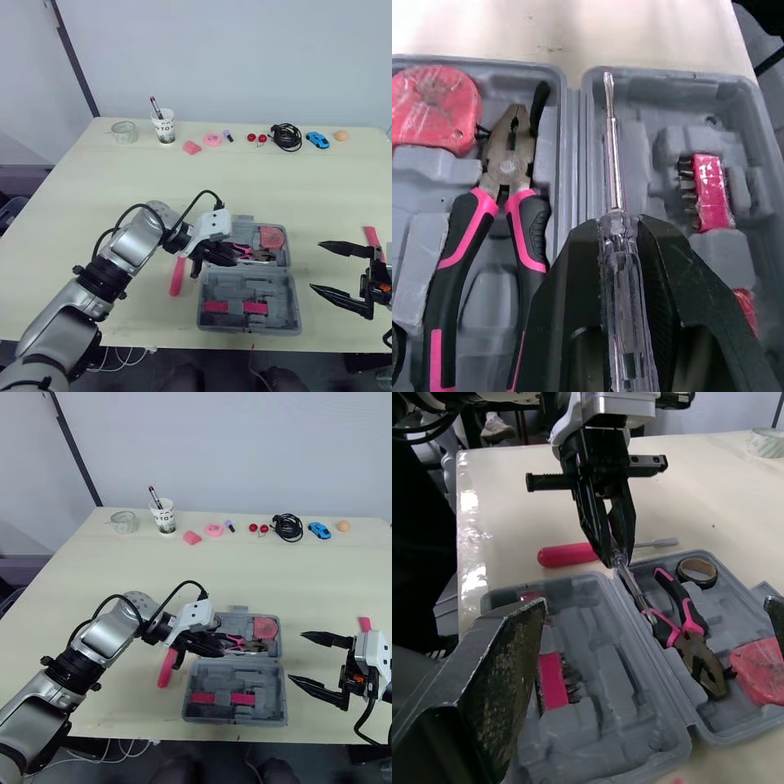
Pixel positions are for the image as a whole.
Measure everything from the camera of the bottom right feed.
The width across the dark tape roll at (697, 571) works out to 4.2 cm.
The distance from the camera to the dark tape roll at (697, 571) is 34.3 cm.
